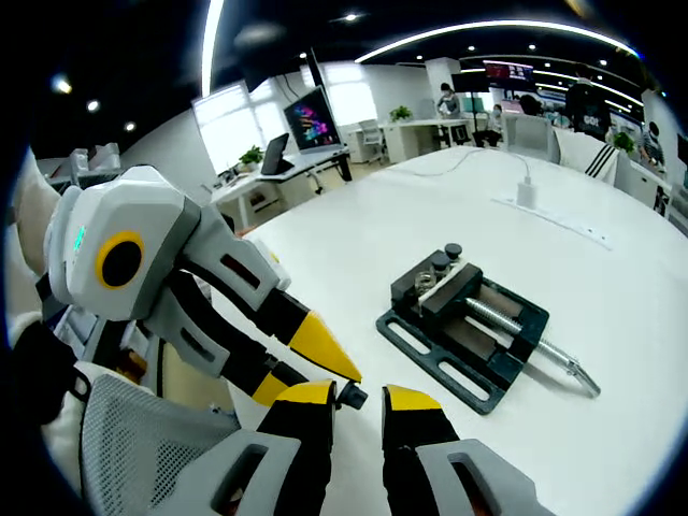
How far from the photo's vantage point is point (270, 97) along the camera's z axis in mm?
3016

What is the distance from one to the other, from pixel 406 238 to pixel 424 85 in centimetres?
560.2

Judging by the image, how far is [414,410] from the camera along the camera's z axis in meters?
0.07

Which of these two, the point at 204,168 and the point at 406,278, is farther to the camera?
the point at 204,168

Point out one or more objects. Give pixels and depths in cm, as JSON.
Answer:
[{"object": "rubber stopper", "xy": [352, 395], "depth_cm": 11.5}]

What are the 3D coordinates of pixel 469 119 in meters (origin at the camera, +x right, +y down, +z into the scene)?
(2.071, -2.781, 3.069)

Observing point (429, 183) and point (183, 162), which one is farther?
point (183, 162)

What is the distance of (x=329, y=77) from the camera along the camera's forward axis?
3.15m

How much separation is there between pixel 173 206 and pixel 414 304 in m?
0.21

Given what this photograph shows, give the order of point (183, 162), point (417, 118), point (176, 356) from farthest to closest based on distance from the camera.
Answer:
point (417, 118)
point (183, 162)
point (176, 356)

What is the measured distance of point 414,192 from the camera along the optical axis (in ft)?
1.73

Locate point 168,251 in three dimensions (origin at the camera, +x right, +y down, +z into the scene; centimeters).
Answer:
(-9.5, -1.1, 8.7)

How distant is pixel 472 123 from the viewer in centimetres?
312.3

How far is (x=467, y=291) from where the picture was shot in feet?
0.66

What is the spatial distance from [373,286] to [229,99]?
4.43 meters

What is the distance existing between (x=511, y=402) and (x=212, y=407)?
396 millimetres

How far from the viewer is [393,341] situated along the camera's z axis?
0.22 meters

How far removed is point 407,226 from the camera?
403mm
